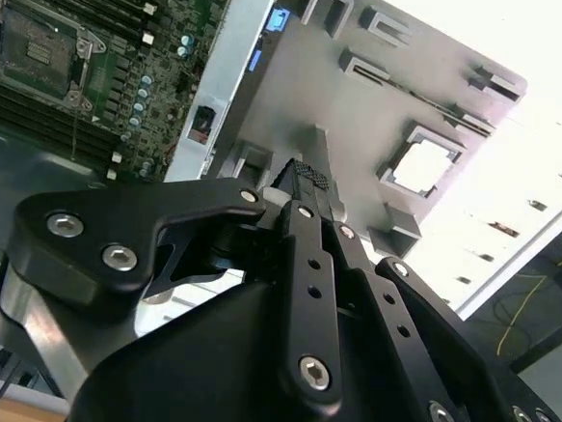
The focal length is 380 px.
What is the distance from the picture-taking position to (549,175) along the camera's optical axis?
0.388m

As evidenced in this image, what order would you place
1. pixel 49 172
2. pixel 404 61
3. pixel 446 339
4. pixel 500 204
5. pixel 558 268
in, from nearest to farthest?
pixel 446 339 → pixel 404 61 → pixel 49 172 → pixel 500 204 → pixel 558 268

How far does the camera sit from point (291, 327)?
7.2 centimetres

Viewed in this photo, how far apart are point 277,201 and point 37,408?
1.156 meters

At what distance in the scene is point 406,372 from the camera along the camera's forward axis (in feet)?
0.243

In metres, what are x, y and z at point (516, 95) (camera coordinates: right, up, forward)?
(0.196, 0.096, 0.315)

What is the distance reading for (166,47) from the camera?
1.030 feet

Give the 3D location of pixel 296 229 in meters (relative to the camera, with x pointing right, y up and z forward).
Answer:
(0.004, -0.005, 0.110)

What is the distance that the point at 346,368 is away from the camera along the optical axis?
79mm

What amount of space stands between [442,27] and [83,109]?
32.4 centimetres

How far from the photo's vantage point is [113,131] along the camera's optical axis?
356 millimetres

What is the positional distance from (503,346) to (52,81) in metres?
2.004

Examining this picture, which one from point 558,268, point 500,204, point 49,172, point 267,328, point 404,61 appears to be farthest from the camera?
point 558,268

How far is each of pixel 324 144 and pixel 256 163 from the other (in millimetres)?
71

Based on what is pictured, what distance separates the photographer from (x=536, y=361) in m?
1.749

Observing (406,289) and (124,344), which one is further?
(406,289)

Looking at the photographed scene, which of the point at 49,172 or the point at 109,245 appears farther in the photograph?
the point at 49,172

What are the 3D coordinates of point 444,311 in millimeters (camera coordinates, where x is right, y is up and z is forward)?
(47, -29, 110)

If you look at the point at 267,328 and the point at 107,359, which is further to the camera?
the point at 267,328

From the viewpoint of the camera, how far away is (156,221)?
0.286ft

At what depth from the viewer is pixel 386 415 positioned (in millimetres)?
72

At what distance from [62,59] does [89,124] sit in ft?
0.194
